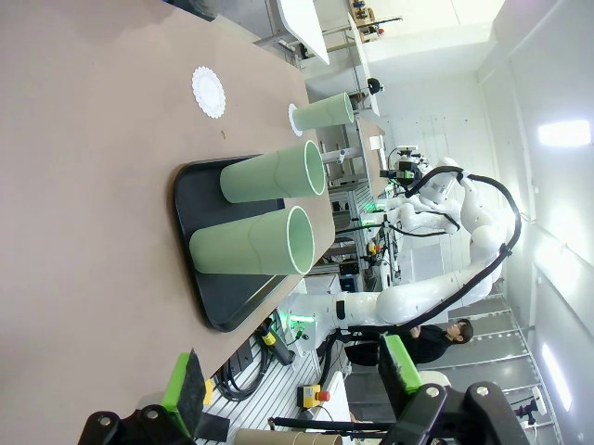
What's farther from the viewpoint: point [247, 76] or the bare coaster seen at [209, 90]?
point [247, 76]
Point [333, 391] farther than point [56, 46] by?
approximately 0.9 meters
Which sits in front relative to the camera, point [551, 229] or point [399, 70]?
point [551, 229]
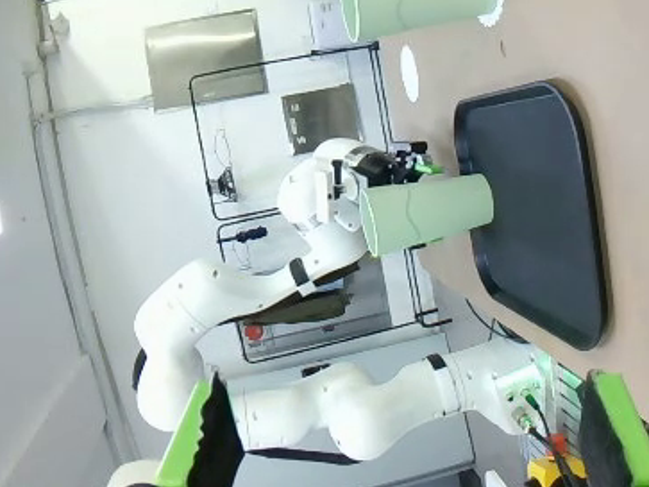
What's farther from the viewpoint: the small white disc seen at [408, 68] or point [18, 271]?
point [18, 271]
Point [251, 244] farther than point [571, 228] by?
approximately 3.8 meters
Which sits in front relative to the camera, point [0, 0] or point [129, 294]?
point [0, 0]
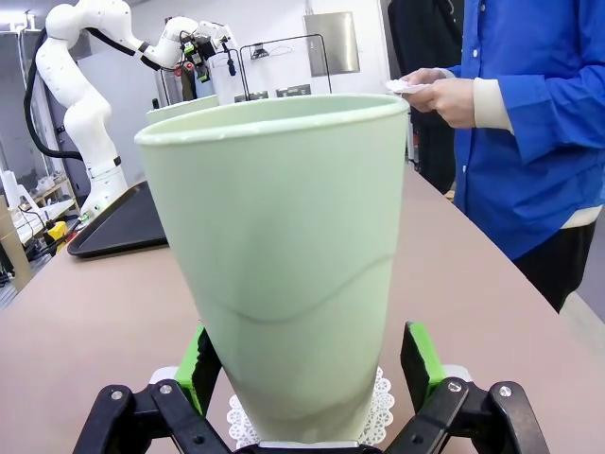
What's farther from the viewpoint: point [108, 150] or point [247, 21]?
point [247, 21]
Point [509, 182] farther than point [315, 304] by?
approximately 0.4 meters
Which sits in front relative to the camera, point [154, 21] or the cup seen at [285, 256]?
the cup seen at [285, 256]
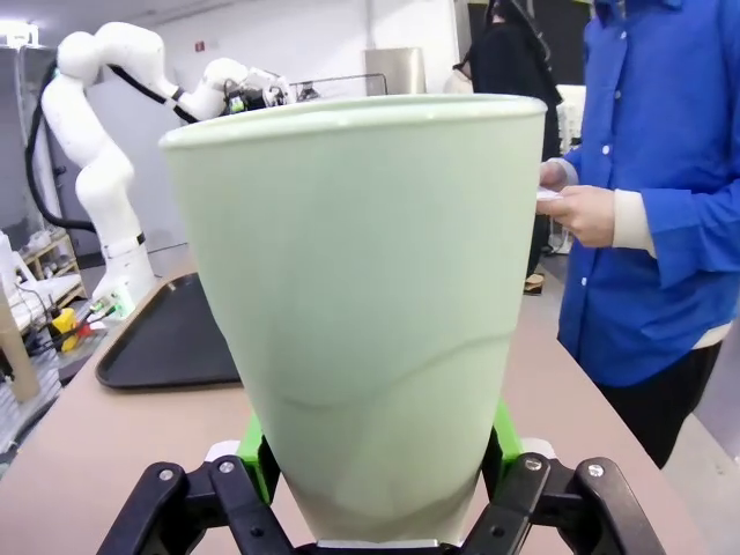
What's farther from the viewpoint: point [61, 56] or the tall mint-green cup seen at [360, 313]?
point [61, 56]
Which sits in front relative to the camera, point [483, 52] or point [124, 393]?
point [124, 393]
